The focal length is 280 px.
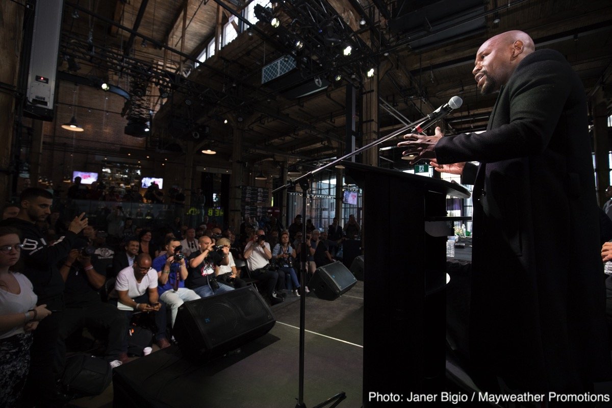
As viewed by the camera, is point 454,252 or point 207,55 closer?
point 454,252

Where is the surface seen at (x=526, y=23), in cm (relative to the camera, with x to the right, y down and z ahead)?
(469, -384, 590)

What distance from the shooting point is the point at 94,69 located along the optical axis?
1288 centimetres

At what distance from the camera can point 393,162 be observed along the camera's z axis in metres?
11.9

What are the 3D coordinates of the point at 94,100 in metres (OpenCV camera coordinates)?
(-11.20, -5.47, 14.70)

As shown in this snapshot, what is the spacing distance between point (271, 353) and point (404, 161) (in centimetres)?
1347

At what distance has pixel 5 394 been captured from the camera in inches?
76.2

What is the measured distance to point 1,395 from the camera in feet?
6.24

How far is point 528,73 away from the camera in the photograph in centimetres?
86

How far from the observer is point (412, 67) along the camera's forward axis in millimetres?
7773

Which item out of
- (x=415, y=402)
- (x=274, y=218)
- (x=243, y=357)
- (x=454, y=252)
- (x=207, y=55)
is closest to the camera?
(x=415, y=402)

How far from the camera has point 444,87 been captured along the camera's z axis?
858 cm

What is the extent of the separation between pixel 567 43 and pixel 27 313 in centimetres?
1022

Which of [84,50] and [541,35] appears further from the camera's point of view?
[84,50]

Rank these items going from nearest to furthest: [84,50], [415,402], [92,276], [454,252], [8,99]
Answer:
[415,402] < [8,99] < [92,276] < [454,252] < [84,50]

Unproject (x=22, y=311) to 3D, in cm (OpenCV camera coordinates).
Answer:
(-213, 81, 209)

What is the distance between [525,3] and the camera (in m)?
5.38

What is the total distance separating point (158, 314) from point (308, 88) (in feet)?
20.2

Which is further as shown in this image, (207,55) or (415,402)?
(207,55)

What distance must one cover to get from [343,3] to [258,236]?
5.43 metres

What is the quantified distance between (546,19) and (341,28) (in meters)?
4.25

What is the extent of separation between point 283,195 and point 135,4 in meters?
10.9

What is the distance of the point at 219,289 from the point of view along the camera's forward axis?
4.57 meters
